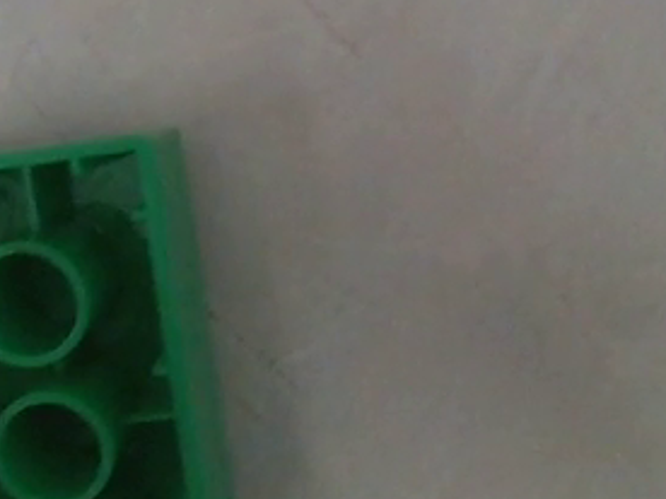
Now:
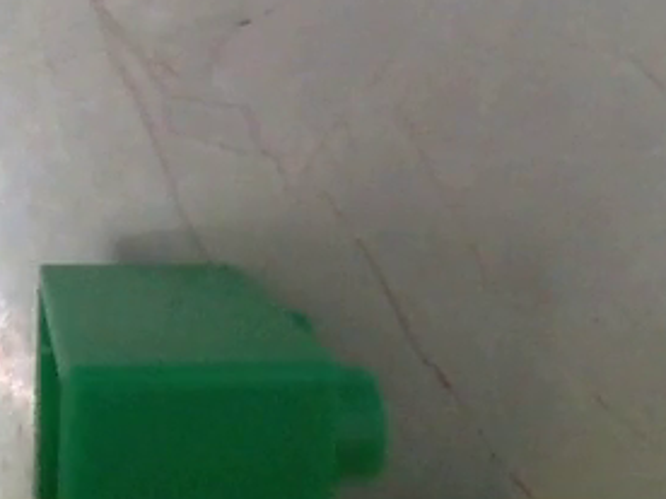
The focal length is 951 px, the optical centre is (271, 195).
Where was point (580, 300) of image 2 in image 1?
[234, 159]
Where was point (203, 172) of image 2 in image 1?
out of view
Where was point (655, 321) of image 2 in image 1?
[293, 169]
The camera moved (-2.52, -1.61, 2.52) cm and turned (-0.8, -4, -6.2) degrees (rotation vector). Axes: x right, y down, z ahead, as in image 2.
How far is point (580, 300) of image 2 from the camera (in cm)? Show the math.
Same point in image 1: (234, 159)
Lens distortion: small
With the camera's turn undone = (234, 159) rotated by (0.8, 4, 6.2) degrees = (305, 146)
Parallax in x = 305 − 580 = -275 px
Pixels from centre = 305 − 271 = 34 px
Depth = (focal length × move right − pixels from centre × move ahead) / parallax = (951 × (-2.52) − 34 × 2.52) / (-275) = (-2396.52 − 85.68) / (-275) = -2482.2 / (-275) = 9.0 cm
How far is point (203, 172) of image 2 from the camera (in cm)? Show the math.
Same point in image 1: out of view, so can't triangulate
Estimated depth ≈ 9.4 cm
